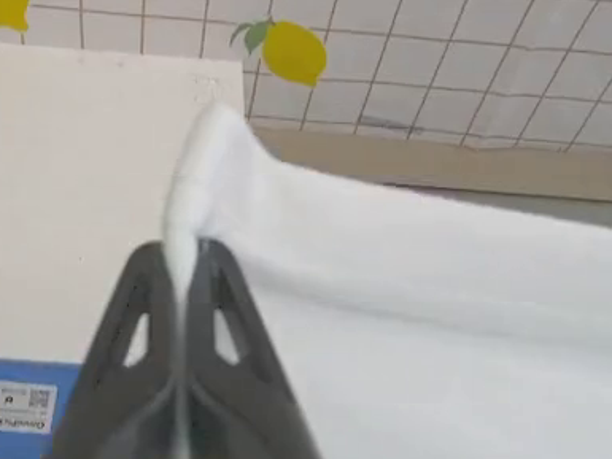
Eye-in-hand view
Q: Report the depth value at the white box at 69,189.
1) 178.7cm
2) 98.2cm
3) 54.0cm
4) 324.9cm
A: 3) 54.0cm
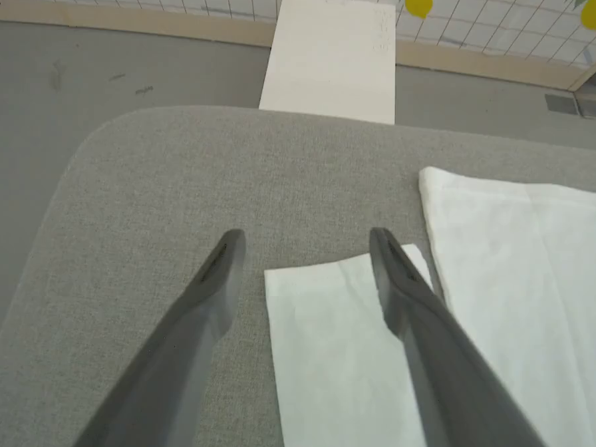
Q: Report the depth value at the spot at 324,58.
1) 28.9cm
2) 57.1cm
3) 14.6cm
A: 2) 57.1cm
